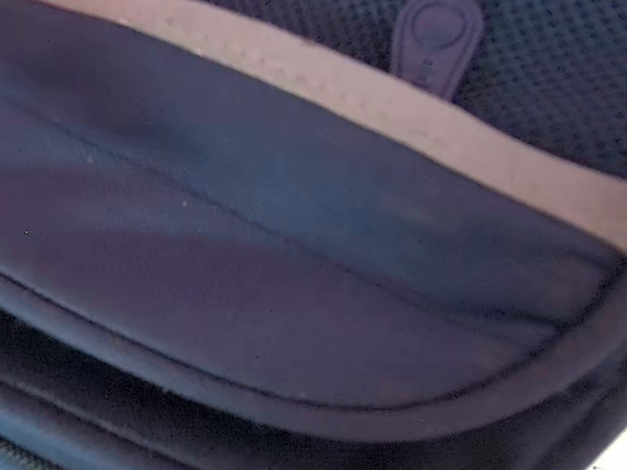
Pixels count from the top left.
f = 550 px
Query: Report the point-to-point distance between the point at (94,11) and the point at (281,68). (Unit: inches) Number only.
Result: 1.3
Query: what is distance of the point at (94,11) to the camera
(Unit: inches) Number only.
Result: 3.5
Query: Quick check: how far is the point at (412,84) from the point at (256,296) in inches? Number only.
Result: 1.5
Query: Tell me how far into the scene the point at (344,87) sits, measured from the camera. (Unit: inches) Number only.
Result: 3.4
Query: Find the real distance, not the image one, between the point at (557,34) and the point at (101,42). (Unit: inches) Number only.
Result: 2.7
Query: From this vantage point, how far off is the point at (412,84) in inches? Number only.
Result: 3.5
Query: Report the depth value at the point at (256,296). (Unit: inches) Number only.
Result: 3.4
